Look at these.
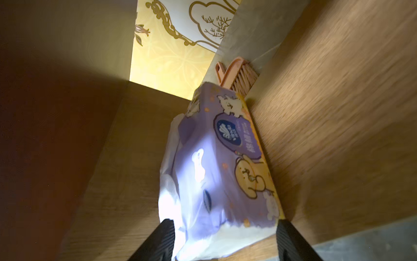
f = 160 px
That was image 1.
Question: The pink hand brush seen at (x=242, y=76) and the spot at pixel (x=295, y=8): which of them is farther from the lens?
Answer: pink hand brush seen at (x=242, y=76)

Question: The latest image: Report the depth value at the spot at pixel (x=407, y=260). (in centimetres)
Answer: 6.9

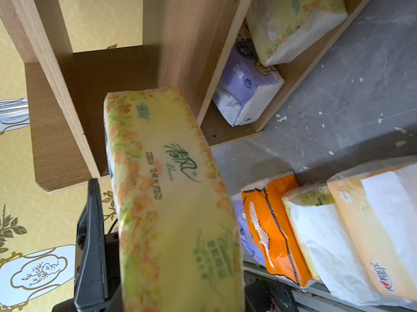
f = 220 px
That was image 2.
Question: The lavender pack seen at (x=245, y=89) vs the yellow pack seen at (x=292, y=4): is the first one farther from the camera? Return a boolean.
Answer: true

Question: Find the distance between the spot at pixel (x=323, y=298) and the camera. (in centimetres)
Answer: 43.7

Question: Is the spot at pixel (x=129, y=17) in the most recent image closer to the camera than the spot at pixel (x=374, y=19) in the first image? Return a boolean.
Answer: false

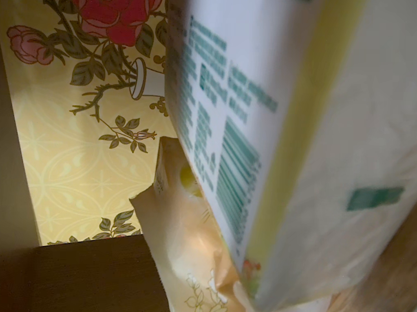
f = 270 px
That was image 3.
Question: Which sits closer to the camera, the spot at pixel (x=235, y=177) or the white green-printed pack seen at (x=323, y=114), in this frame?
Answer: white green-printed pack seen at (x=323, y=114)

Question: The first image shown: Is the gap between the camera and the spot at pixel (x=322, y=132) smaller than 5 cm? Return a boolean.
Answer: false

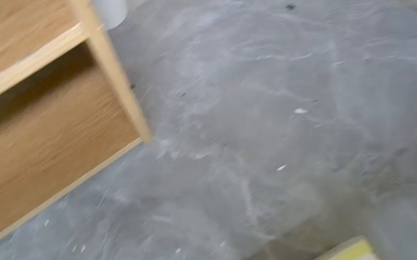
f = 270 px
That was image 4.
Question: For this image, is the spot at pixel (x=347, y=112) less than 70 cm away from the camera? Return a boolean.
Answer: true

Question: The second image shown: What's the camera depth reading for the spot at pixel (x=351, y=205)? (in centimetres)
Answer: 27.6

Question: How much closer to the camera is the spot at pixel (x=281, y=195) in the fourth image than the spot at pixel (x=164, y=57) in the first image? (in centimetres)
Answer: 18.9

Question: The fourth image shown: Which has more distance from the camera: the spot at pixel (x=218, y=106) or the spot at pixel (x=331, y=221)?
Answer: spot at pixel (x=218, y=106)

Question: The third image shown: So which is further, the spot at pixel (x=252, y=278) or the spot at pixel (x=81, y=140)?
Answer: spot at pixel (x=81, y=140)

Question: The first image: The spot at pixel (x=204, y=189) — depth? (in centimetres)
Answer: 10.7

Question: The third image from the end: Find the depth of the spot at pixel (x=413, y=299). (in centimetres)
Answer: 25.6

